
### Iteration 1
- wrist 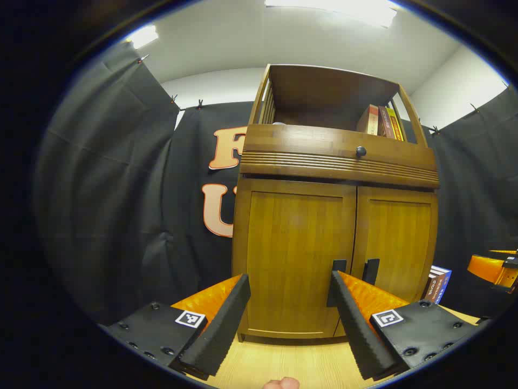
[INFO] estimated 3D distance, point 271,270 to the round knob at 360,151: 38.6 centimetres
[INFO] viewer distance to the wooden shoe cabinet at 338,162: 37.1 centimetres

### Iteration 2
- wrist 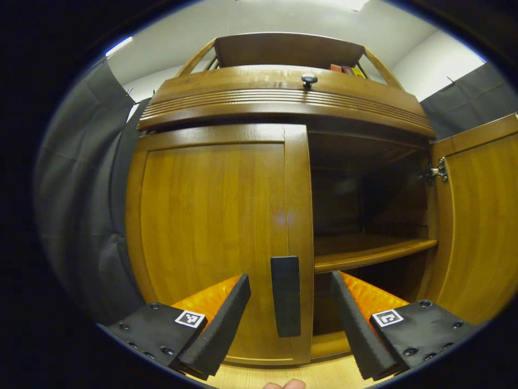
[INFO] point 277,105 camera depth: 21.6 centimetres

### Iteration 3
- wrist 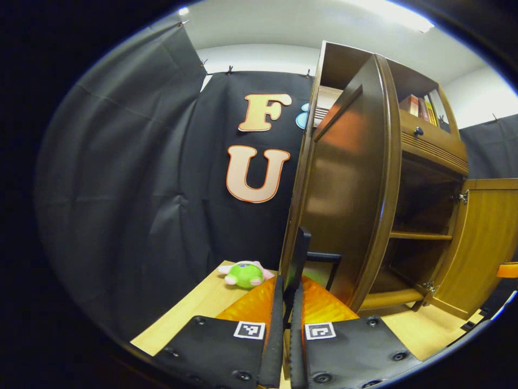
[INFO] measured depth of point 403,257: 51.7 centimetres
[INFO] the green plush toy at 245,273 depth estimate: 55.5 centimetres

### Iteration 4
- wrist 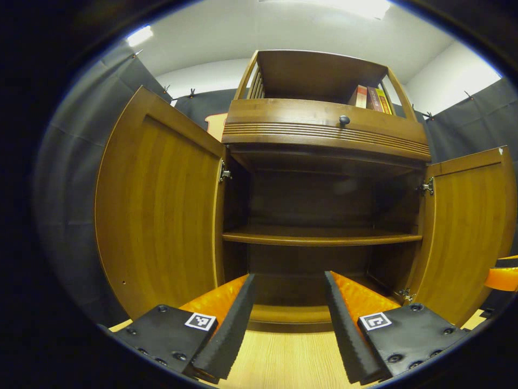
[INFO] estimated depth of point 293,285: 62.4 centimetres
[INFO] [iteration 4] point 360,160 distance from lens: 35.5 centimetres
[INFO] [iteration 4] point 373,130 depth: 32.7 centimetres
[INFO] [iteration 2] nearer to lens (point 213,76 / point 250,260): Point 250,260
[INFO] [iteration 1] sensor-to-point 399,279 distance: 29.2 centimetres
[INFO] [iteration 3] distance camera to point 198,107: 87.5 centimetres
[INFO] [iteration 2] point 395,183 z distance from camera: 33.2 centimetres
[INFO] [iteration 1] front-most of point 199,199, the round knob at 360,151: The round knob at 360,151
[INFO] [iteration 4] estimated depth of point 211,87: 104.9 centimetres
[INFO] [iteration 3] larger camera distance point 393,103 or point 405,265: Point 405,265
